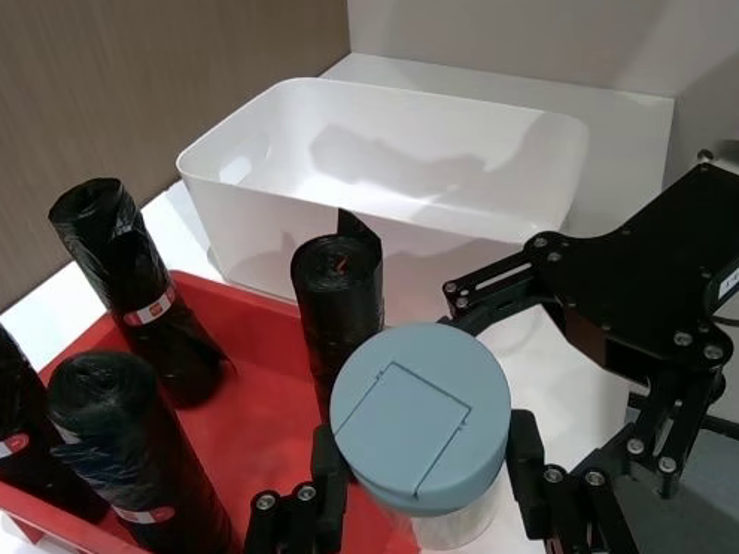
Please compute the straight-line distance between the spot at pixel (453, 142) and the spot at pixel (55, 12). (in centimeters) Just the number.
35.3

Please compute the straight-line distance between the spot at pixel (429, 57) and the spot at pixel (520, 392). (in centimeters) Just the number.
60.1

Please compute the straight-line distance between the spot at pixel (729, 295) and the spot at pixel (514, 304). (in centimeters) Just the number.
8.2

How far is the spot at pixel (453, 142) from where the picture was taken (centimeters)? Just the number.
54.6

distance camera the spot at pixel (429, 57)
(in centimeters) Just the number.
85.8

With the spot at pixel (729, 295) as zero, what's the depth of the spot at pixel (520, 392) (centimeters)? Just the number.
20.2

